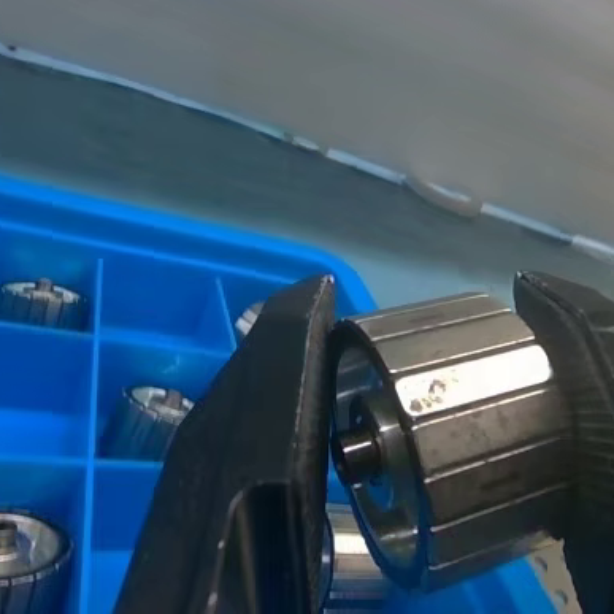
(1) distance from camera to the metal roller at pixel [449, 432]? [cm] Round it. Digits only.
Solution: 7
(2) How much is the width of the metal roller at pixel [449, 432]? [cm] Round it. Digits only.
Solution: 3
